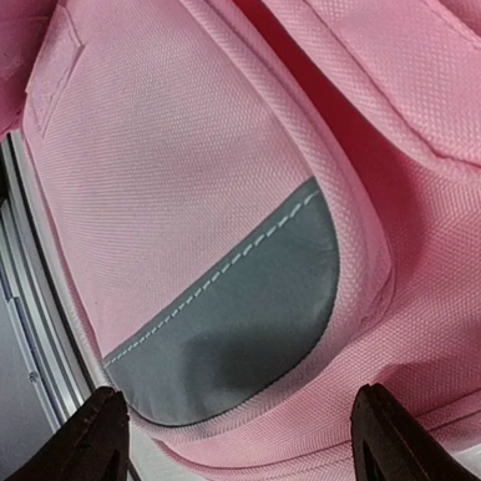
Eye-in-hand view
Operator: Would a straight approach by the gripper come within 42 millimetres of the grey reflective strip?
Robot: Yes
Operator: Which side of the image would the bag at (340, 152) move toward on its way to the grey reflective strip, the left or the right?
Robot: Left
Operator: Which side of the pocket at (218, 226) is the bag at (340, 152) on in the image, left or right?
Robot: Right
